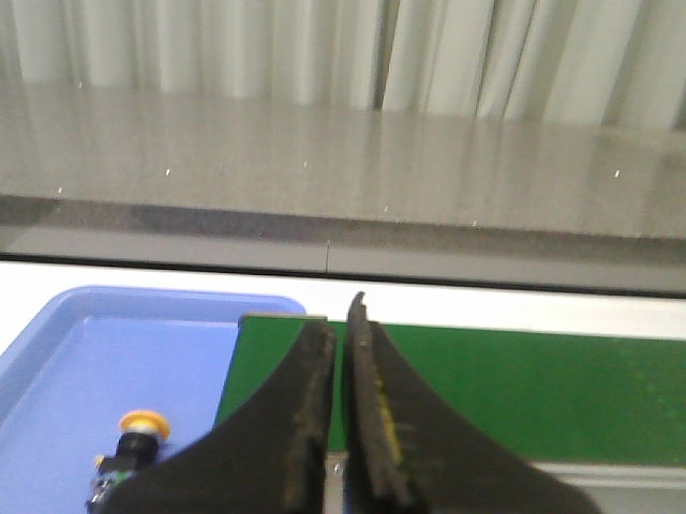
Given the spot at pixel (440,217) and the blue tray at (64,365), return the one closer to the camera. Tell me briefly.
Should be the blue tray at (64,365).
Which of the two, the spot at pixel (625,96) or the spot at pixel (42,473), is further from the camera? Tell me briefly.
The spot at pixel (625,96) is the farther one.
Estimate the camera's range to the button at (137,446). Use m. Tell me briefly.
It's 0.390 m away.
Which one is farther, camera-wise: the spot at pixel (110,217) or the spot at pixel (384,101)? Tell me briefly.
The more distant is the spot at pixel (384,101).
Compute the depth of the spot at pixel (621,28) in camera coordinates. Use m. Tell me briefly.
Approximately 1.092 m.
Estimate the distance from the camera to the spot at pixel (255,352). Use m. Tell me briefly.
0.436 m from the camera.
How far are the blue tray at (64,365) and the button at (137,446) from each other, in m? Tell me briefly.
About 0.156 m, straight-line.
